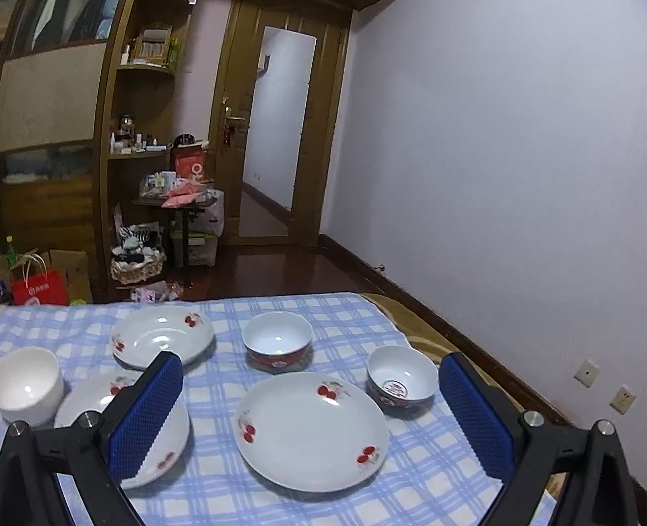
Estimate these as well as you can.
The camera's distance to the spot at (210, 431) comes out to 0.31 metres.
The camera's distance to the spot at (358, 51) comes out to 1.90 metres.
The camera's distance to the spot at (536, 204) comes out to 0.97 metres.
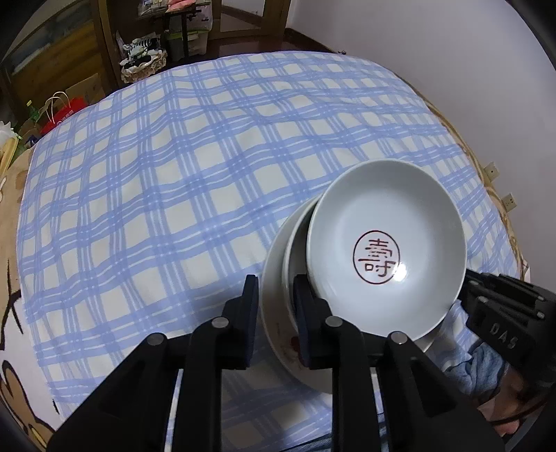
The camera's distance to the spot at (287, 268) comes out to 0.12 metres.
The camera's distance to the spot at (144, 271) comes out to 0.17 metres.
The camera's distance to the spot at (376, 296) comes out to 0.14 metres.
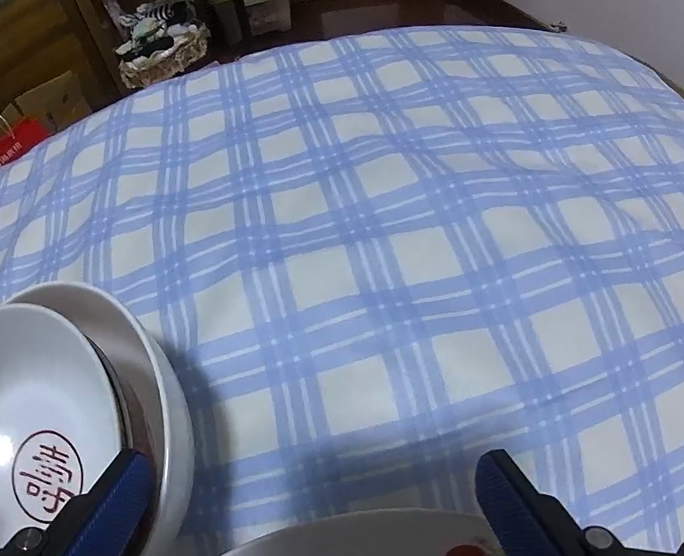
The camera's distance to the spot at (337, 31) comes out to 1.35 metres.
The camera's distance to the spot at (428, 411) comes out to 0.15 metres.
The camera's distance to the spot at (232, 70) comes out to 0.31 metres.
